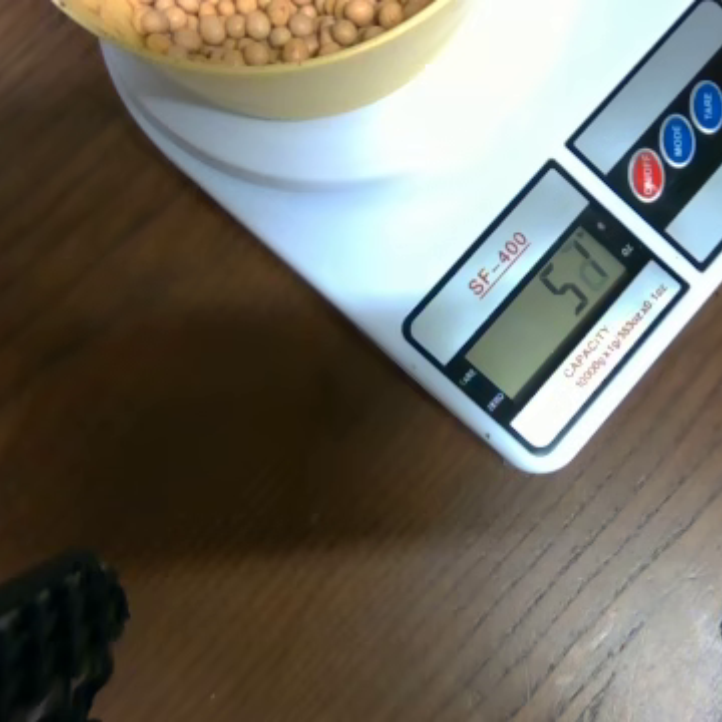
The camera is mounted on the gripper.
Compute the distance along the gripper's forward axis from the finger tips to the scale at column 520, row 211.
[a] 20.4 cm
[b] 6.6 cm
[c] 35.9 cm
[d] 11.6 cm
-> [d] 11.6 cm
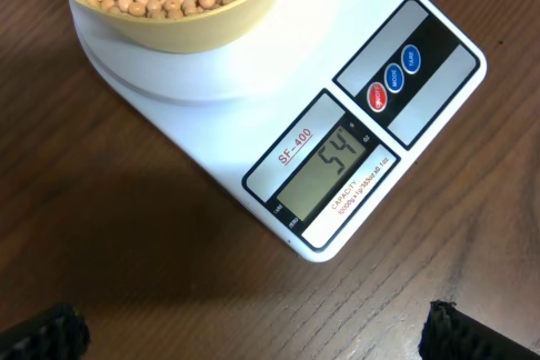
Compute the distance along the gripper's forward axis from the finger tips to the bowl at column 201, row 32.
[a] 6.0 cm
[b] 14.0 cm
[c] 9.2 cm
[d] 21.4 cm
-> [c] 9.2 cm
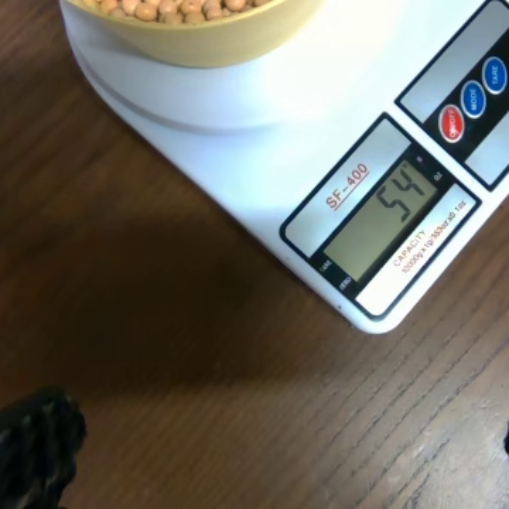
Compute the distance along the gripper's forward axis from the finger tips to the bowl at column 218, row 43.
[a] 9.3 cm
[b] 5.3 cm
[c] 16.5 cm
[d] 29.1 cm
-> [a] 9.3 cm
